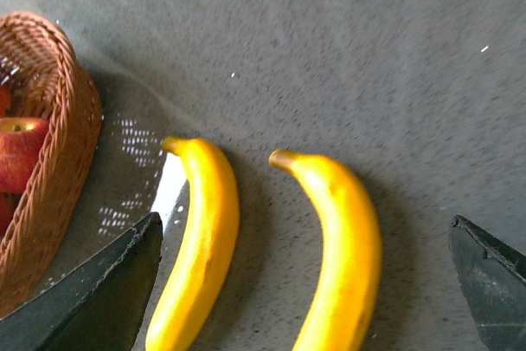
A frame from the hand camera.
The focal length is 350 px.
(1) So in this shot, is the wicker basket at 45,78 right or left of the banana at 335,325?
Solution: left
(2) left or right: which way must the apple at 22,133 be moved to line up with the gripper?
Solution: right
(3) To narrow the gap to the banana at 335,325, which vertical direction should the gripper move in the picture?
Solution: down
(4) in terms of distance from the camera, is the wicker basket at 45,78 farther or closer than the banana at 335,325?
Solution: farther
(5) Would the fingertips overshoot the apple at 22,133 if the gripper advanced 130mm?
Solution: no
